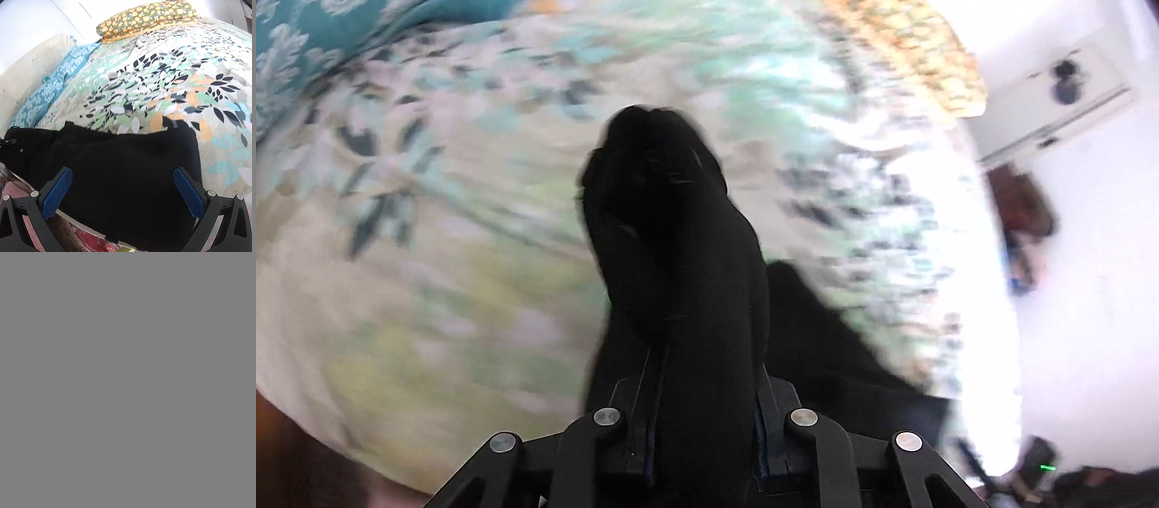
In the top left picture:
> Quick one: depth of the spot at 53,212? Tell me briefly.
Looks like 0.057 meters.
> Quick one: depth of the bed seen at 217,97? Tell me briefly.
Looks like 0.194 meters.
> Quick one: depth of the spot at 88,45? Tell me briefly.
Looks like 1.113 meters.
